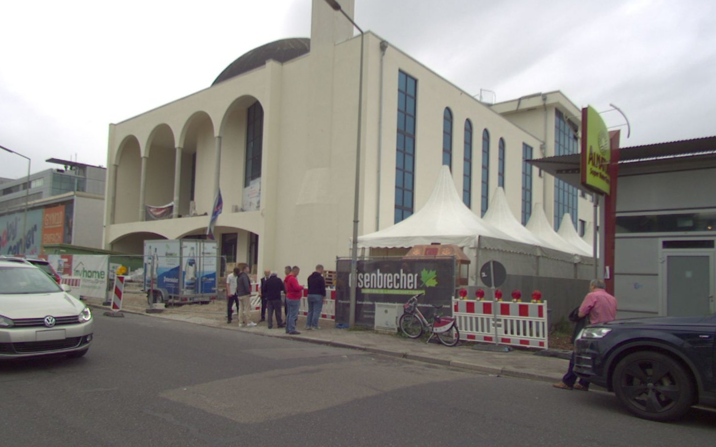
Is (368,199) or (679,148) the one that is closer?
(679,148)

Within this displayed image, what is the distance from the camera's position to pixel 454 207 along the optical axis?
18443 millimetres

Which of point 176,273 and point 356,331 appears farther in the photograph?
point 176,273

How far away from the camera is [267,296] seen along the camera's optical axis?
13.9 m

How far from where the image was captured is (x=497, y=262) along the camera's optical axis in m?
16.7

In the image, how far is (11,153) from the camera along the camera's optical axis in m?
30.4

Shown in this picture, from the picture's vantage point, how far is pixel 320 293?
13452 millimetres

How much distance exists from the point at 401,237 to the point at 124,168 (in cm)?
2689

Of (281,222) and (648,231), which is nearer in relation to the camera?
(648,231)

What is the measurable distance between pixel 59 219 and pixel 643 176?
42.6m

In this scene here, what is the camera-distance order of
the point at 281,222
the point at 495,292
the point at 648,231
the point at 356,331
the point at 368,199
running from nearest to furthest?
the point at 356,331
the point at 648,231
the point at 495,292
the point at 368,199
the point at 281,222

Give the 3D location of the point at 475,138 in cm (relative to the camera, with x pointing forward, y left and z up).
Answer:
(3013, -676, 482)

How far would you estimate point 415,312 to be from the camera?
1212 centimetres

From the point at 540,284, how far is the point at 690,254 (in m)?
5.52

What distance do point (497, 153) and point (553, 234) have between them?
784cm

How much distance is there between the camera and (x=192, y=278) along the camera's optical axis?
60.4 feet

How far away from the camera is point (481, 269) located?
1582cm

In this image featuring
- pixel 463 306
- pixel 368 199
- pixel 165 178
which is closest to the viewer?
pixel 463 306

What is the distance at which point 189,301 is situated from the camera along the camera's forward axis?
18.3m

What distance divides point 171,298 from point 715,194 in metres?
17.3

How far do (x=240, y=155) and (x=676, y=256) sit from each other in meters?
22.1

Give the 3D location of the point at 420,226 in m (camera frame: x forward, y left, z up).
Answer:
(17.61, -2.15, -0.12)

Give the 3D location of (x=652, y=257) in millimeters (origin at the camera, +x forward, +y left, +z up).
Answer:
(14313, -7919, -930)
